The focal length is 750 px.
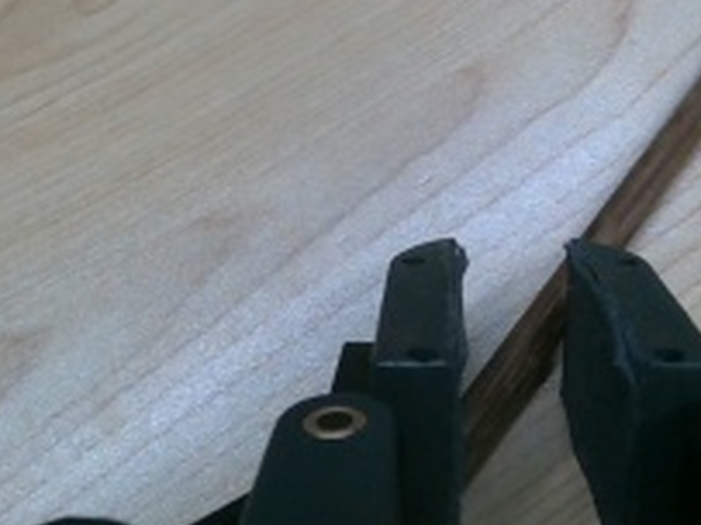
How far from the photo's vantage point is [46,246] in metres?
0.126

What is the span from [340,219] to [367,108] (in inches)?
0.84

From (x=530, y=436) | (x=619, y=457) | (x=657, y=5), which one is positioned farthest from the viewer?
(x=657, y=5)

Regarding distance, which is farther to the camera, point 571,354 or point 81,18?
point 81,18

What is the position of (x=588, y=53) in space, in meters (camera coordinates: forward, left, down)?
(0.129, -0.042, -0.037)

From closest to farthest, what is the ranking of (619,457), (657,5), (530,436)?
(619,457) < (530,436) < (657,5)

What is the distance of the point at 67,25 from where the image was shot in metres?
0.143

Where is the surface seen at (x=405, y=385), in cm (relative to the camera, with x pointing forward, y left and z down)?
(7.3, -0.6, 1.2)

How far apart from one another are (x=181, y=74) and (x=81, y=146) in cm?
2.1

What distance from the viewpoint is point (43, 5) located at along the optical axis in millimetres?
145

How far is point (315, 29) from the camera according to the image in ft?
0.449

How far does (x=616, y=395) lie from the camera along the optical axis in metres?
0.074

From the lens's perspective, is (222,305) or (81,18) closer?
(222,305)

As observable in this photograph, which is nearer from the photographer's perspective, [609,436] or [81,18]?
[609,436]

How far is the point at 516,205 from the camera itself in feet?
0.392

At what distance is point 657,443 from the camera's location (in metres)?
0.071

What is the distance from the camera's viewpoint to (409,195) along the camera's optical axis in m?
0.122

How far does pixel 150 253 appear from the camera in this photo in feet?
0.405

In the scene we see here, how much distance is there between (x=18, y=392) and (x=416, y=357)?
70mm

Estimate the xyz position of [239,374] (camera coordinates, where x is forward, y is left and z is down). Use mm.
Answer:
(114, 16, 17)

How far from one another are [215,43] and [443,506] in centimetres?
9.5

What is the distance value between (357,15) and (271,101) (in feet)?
0.076
